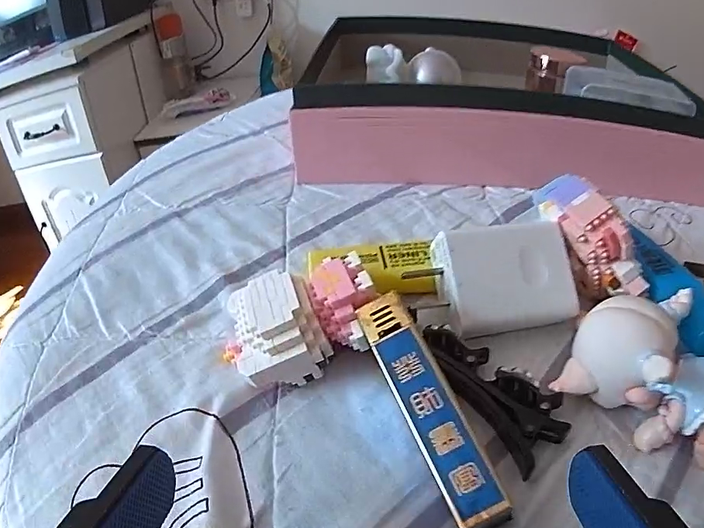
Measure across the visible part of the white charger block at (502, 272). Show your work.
True size: about 3.9 cm
Edges: (495, 227), (512, 329)
Size in pixels = sqrt((512 - 495)^2 + (329 - 227)^2) = 103 px
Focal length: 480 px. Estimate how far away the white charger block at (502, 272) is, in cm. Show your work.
Distance = focal length * true size / size in pixels = 480 * 3.9 / 103 = 18.2 cm
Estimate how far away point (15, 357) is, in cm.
17.1
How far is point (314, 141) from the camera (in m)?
0.253
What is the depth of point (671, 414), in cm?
13.6
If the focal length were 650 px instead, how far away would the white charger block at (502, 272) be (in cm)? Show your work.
Distance = focal length * true size / size in pixels = 650 * 3.9 / 103 = 24.6 cm
